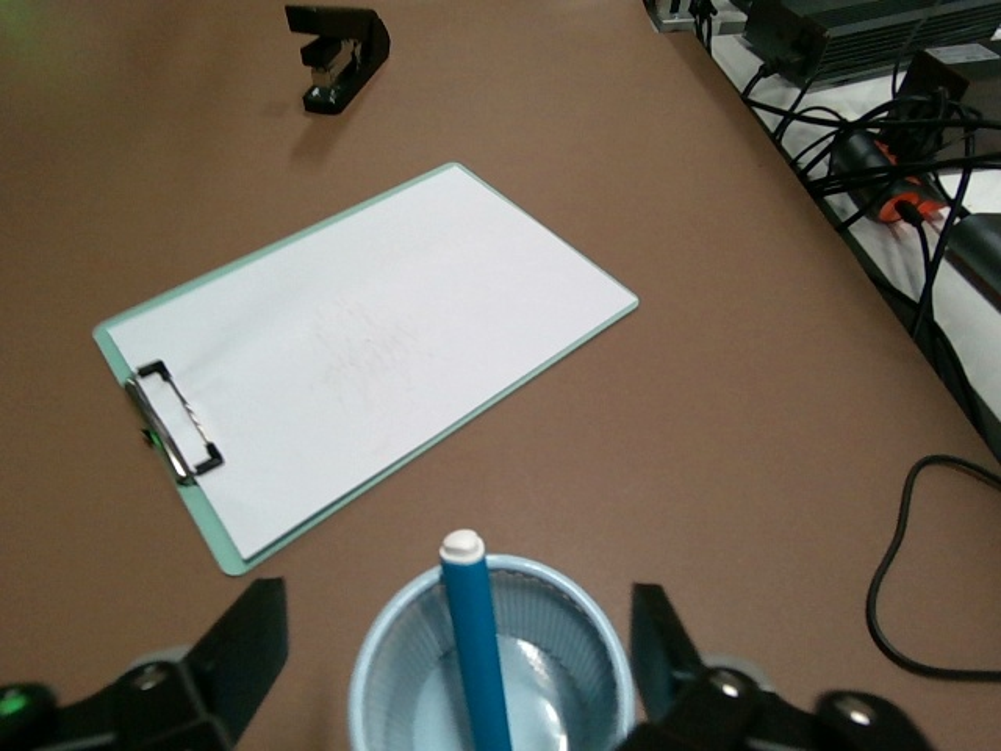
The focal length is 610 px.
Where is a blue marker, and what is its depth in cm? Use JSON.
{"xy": [463, 551], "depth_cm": 19.6}
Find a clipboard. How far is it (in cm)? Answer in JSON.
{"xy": [293, 374], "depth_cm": 38.4}
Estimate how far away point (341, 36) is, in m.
0.560
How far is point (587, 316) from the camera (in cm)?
41.7
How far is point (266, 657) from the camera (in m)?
0.138
